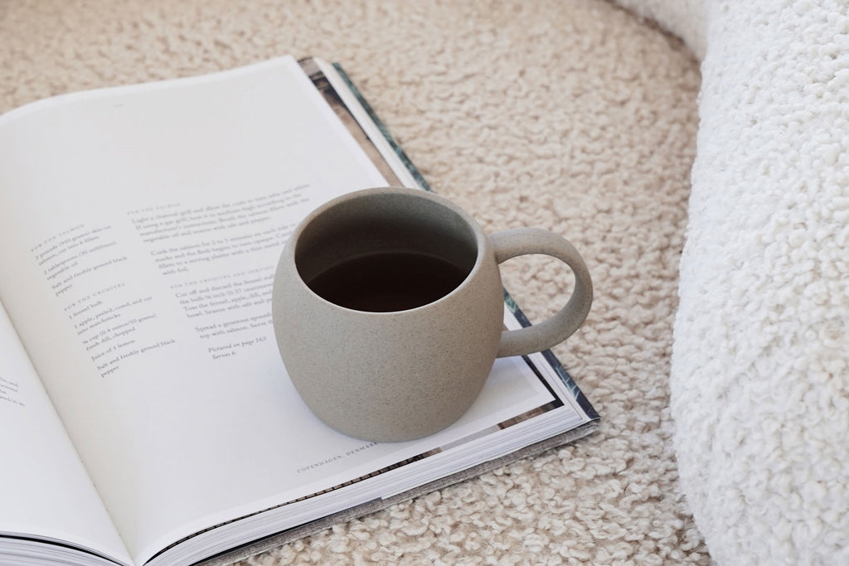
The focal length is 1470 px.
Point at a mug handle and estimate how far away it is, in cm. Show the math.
Pixel: (565, 313)
Edge pixels: (538, 228), (550, 347)
Apparent size = √((550 − 538)² + (347 − 228)²) = 120 px
Real size ≈ 4.8 cm
Distance = focal length × real size / apparent size = 1470 × 4.8 / 120 = 58.8 cm
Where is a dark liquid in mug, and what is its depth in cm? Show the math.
Pixel: (387, 282)
Edge pixels: (311, 287), (467, 273)
Apparent size = √((467 − 311)² + (287 − 273)²) = 157 px
Real size ≈ 6.4 cm
Distance = focal length × real size / apparent size = 1470 × 6.4 / 157 = 59.9 cm
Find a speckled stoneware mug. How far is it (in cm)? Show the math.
Pixel: (404, 310)
Edge pixels: (277, 338), (588, 272)
Apparent size = √((588 − 277)² + (338 − 272)²) = 318 px
Real size ≈ 12.4 cm
Distance = focal length × real size / apparent size = 1470 × 12.4 / 318 = 57.3 cm
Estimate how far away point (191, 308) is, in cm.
63.9
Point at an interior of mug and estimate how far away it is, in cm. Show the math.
Pixel: (386, 250)
Edge pixels: (294, 257), (478, 245)
Apparent size = √((478 − 294)² + (257 − 245)²) = 184 px
Real size ≈ 7.4 cm
Distance = focal length × real size / apparent size = 1470 × 7.4 / 184 = 59.1 cm
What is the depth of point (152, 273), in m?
0.65
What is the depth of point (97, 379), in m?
0.61
